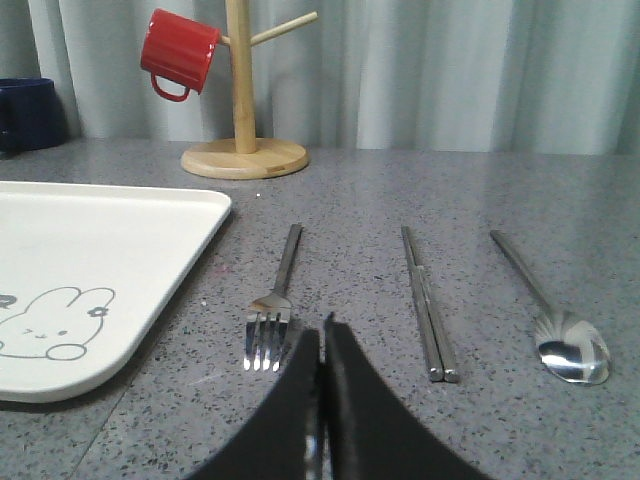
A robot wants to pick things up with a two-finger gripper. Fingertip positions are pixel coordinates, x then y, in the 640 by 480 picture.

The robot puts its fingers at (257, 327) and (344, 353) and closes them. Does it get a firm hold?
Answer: No

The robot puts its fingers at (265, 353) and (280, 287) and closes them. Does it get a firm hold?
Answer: No

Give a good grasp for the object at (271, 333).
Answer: [[230, 328], [309, 330]]

